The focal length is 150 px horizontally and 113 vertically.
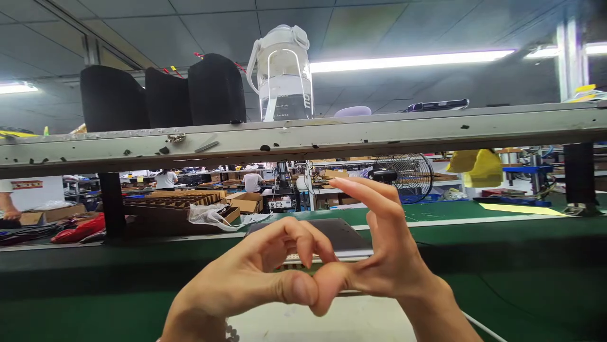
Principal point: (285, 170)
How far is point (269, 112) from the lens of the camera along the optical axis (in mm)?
280

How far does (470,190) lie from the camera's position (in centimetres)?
272.9

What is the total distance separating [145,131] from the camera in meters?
0.22

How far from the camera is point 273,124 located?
0.22 m

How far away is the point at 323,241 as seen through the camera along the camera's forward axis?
123 mm

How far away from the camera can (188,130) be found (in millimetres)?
215

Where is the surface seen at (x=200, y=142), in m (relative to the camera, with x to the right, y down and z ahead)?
(-0.123, -0.054, 0.215)

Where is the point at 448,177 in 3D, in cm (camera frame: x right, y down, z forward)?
(283.0, 17.8, 256.1)

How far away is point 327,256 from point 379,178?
4.644 ft

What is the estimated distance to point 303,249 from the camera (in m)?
0.10

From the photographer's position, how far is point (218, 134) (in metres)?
0.22

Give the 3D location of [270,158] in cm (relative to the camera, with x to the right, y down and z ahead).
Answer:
(-5.7, -5.8, 58.1)

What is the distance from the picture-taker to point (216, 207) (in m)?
0.82
